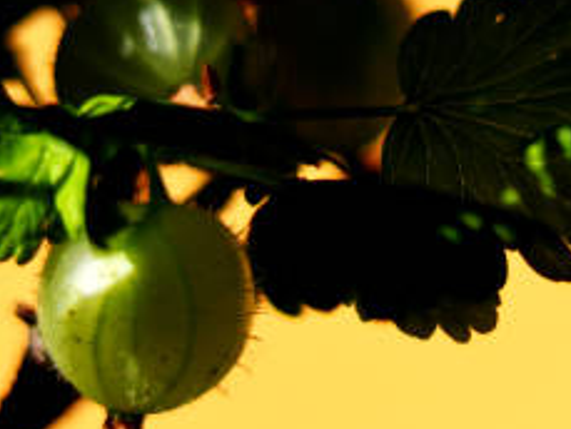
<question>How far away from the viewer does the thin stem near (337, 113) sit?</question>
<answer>Somewhere near 124 millimetres.</answer>
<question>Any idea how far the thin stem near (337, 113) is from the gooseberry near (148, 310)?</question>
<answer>That's roughly 21 millimetres.</answer>
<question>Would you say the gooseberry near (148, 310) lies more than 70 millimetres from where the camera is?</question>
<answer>Yep</answer>
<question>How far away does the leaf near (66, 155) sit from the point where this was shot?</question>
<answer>Roughly 113 millimetres from the viewpoint.</answer>
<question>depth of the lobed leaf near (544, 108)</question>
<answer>Approximately 131 millimetres.</answer>
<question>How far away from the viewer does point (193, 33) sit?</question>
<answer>Maybe 127 millimetres.</answer>
